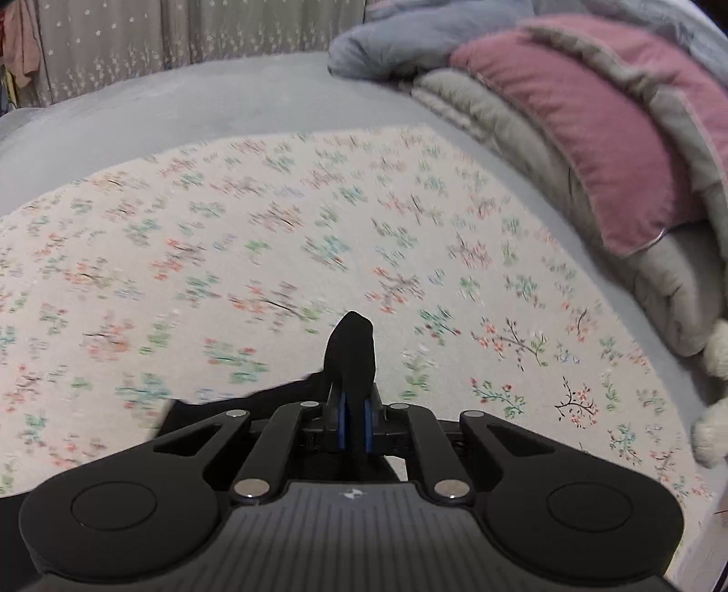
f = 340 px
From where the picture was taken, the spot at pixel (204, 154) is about 36.2 cm away.
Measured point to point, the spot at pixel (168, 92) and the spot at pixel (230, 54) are 124.6 cm apart.
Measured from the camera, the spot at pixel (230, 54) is 136.6 cm away.
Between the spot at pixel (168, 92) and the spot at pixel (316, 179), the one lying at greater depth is the spot at pixel (168, 92).
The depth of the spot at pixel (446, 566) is 3.9 cm.
